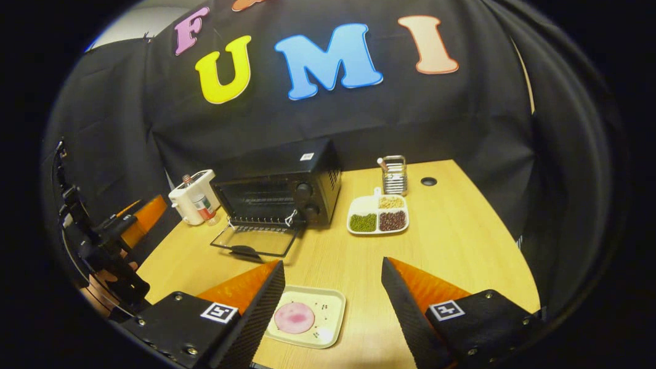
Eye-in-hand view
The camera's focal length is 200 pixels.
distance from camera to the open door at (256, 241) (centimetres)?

52.8cm

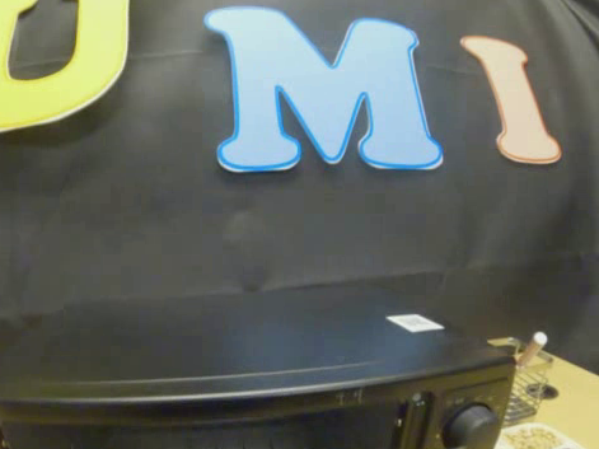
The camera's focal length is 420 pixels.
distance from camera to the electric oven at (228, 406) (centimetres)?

17.2cm

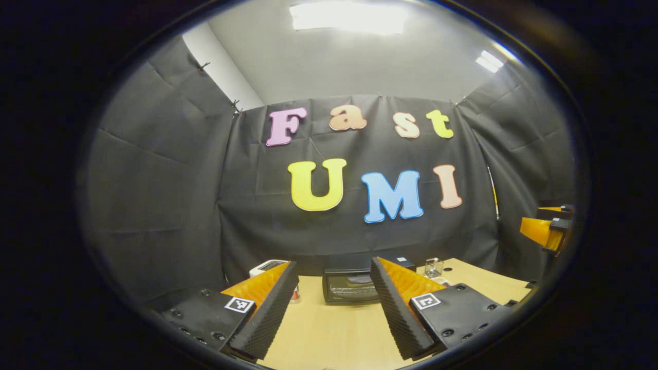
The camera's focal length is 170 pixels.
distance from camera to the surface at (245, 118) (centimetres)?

118.4cm

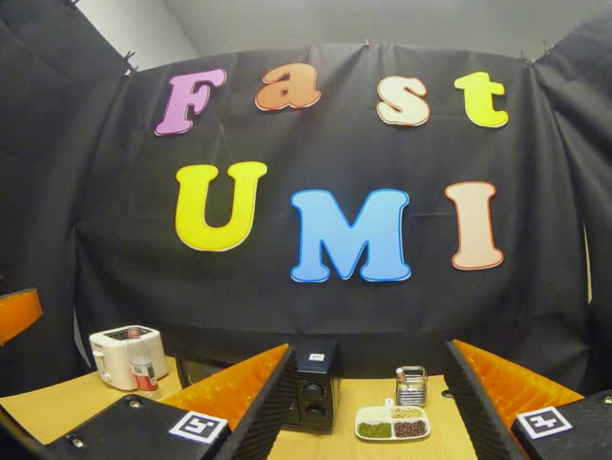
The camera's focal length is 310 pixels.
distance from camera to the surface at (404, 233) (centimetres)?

85.0cm

